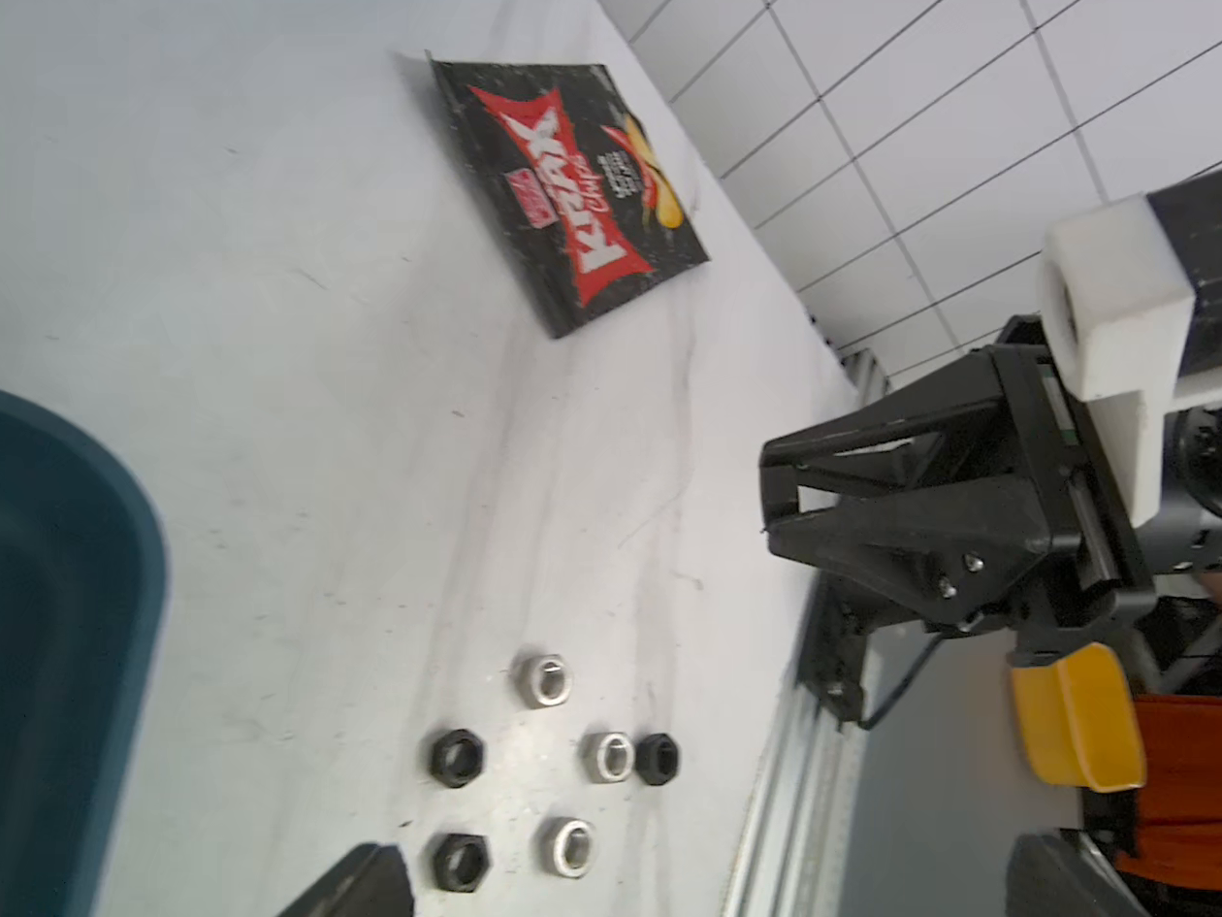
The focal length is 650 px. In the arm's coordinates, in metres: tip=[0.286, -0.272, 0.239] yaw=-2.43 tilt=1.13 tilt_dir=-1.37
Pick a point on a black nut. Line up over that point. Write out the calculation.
Black nut: pixel (459, 862)
Where the gripper would land: (256, 844)
Offset right in the picture ≈ 0.079 m
Offset up in the picture ≈ -0.008 m
Picture right, in the arm's axes = (cos(yaw), sin(yaw)) = (cos(-2.43), sin(-2.43)) = (-0.757, -0.653)
Picture up, in the arm's axes = (-sin(yaw), cos(yaw)) = (0.653, -0.757)
Move = offset right × picture right + offset up × picture up = 0.079 × (-0.757, -0.653) + (-0.008) × (0.653, -0.757) = (-0.065, -0.046) m
Goal = tip + move = (0.286, -0.272) + (-0.065, -0.046) = (0.221, -0.318) m
Length of the move = √((-0.065)² + (-0.046)²) = 0.080 m
Lined up already (within 0.02 m)? 0.080 ≥ 0.02, so no
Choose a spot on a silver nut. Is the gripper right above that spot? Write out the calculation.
Silver nut: pixel (608, 748)
Where the gripper would land: (256, 844)
Offset right in the picture ≈ 0.159 m
Offset up in the picture ≈ 0.041 m
Picture right, in the arm's axes = (cos(yaw), sin(yaw)) = (cos(-2.43), sin(-2.43)) = (-0.757, -0.653)
Picture up, in the arm's axes = (-sin(yaw), cos(yaw)) = (0.653, -0.757)
Move = offset right × picture right + offset up × picture up = 0.159 × (-0.757, -0.653) + 0.041 × (0.653, -0.757) = (-0.094, -0.135) m
Goal = tip + move = (0.286, -0.272) + (-0.094, -0.135) = (0.192, -0.407) m
Length of the move = √((-0.094)² + (-0.135)²) = 0.165 m
Lined up (within 0.02 m)? 0.165 ≥ 0.02, so no
